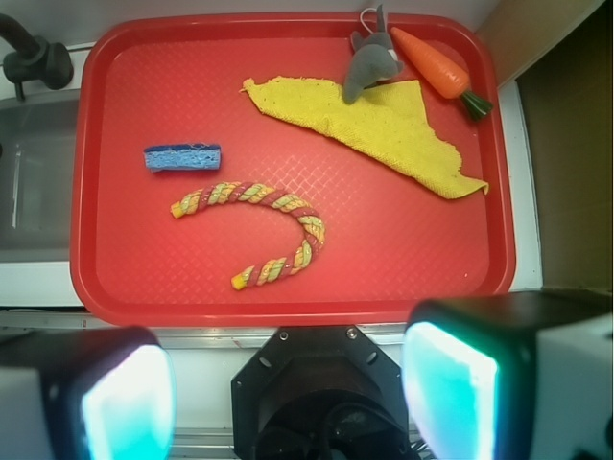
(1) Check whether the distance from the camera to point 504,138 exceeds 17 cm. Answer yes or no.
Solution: Yes.
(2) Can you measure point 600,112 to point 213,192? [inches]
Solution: 13.5 in.
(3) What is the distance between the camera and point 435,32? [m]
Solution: 0.309 m.
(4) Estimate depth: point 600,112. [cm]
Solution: 23.5 cm.
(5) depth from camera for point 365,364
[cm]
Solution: 26.8 cm.
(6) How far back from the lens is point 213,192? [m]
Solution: 0.293 m.
